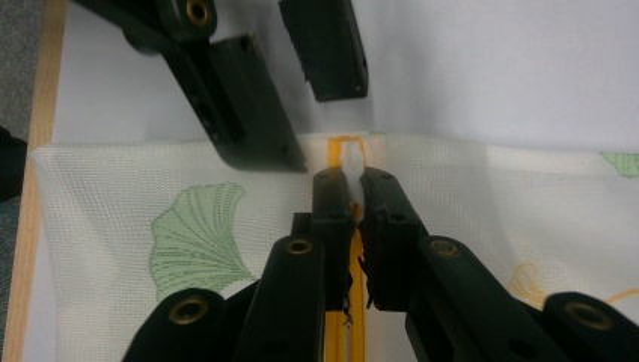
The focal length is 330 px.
Pixel column 410, row 130 is at a depth of 15.7 cm.
In camera coordinates, pixel column 580, row 145 has a depth of 16.5 cm.
Pixel column 70, row 92 is at a depth of 14.6 cm.
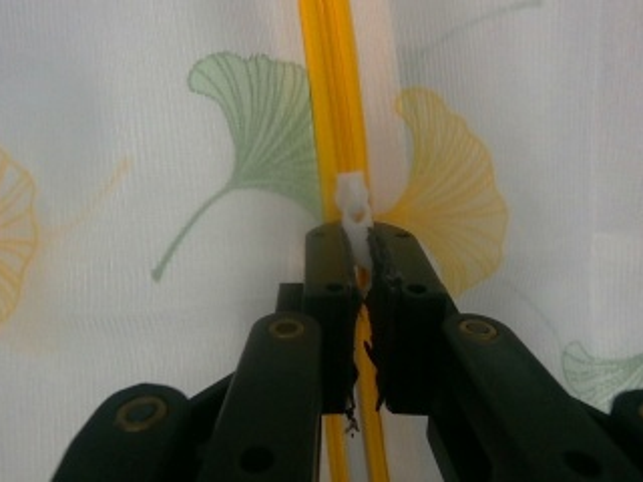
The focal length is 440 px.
The orange zipper seen at column 336, row 99 is at a depth of 11.0 cm.
In camera coordinates, the green leaf seen at column 254, row 111 has a depth of 12.6 cm.
Pixel column 252, row 352 is at a depth of 6.5 cm.
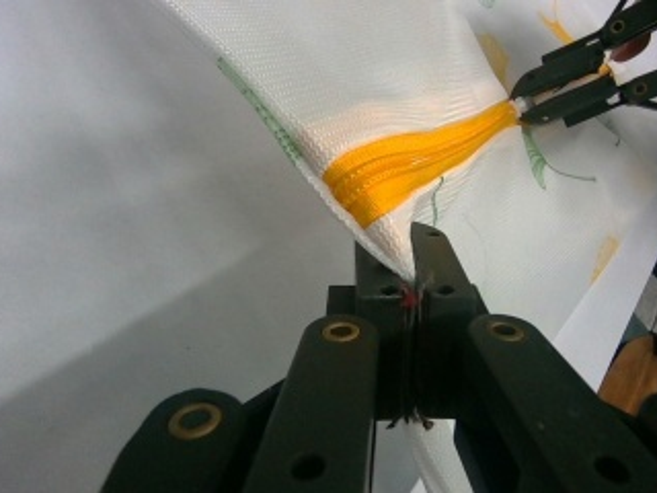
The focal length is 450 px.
Pixel column 512, row 360 is at a depth of 6.2 cm.
In camera coordinates, pixel column 99, row 448 has a depth of 9.9 cm.
Pixel column 214, row 352 is at a depth of 11.8 cm.
